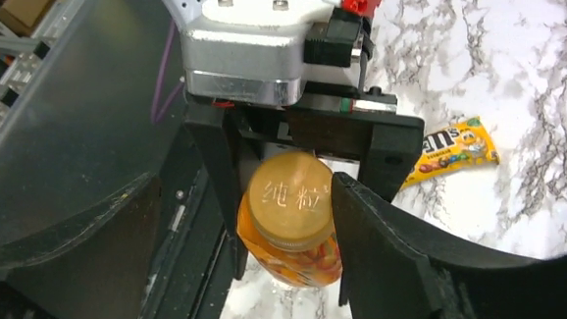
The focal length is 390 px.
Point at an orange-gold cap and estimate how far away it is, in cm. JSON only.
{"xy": [289, 187], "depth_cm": 16.0}
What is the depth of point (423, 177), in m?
0.446
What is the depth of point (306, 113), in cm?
17.4
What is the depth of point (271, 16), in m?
0.128
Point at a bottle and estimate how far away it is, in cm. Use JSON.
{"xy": [284, 228], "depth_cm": 15.3}
